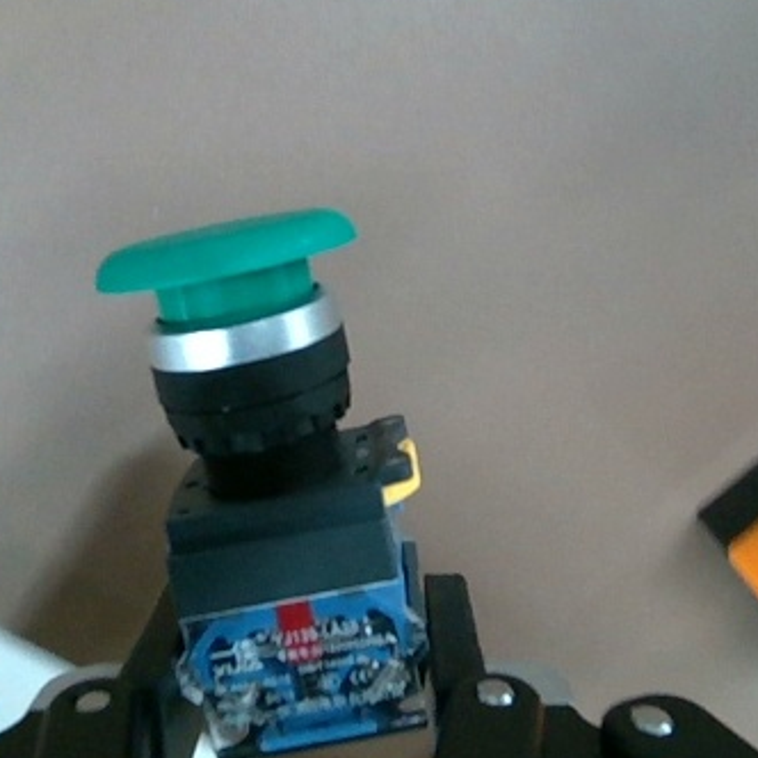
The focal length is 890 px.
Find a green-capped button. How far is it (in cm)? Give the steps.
Position in the image: (243, 270)
Edges: (219, 224), (238, 322)
Apparent size = √((238 - 219)² + (322 - 224)²) = 100 px
True size ≈ 1.5 cm
Depth = focal length · true size / apparent size = 890 · 1.5 / 100 = 13.3 cm
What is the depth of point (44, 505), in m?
0.362
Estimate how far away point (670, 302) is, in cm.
35.5
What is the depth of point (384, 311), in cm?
34.9
